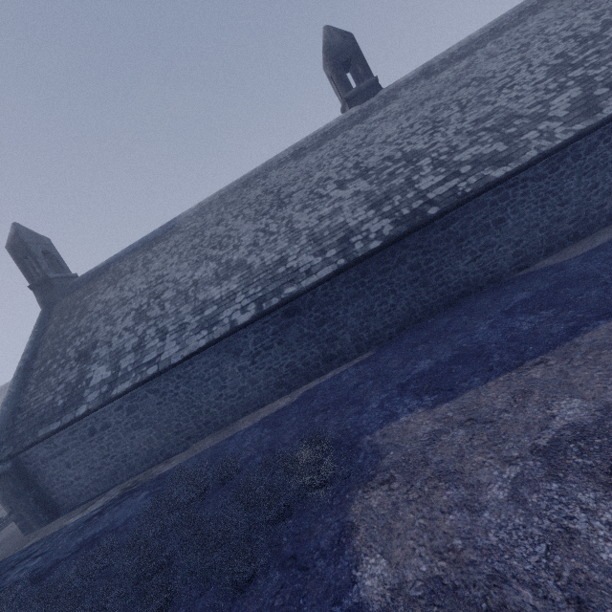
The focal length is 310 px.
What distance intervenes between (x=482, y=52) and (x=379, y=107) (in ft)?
15.8

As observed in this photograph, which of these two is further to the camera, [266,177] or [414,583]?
[266,177]

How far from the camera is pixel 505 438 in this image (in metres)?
4.23

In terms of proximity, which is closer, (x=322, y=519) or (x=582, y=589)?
(x=582, y=589)

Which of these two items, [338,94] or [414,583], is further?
[338,94]

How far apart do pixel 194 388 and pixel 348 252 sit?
22.8 ft

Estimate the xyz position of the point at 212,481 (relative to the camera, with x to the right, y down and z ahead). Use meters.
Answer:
(-2.29, 4.32, 7.53)

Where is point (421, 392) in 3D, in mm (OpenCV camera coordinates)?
(2383, 1790, 6328)

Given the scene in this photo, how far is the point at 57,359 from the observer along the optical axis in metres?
13.1

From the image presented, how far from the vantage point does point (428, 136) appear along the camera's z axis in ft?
38.2

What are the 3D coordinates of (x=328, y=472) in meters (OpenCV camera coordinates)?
(0.39, 2.89, 5.30)

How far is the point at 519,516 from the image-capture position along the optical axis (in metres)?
3.23

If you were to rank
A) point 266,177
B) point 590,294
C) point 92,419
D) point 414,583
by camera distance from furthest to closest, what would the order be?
point 266,177 → point 92,419 → point 590,294 → point 414,583

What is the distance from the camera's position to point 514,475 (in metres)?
3.67

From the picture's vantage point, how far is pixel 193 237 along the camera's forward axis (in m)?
14.3

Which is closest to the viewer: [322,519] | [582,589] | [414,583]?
[582,589]

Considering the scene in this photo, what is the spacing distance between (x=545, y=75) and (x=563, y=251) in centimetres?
681

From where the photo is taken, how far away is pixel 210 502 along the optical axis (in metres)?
6.69

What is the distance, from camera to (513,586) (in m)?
2.74

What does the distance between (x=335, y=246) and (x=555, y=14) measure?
557 inches

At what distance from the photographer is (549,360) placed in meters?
5.21

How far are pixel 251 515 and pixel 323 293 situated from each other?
644cm

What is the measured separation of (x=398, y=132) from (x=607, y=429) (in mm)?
12519
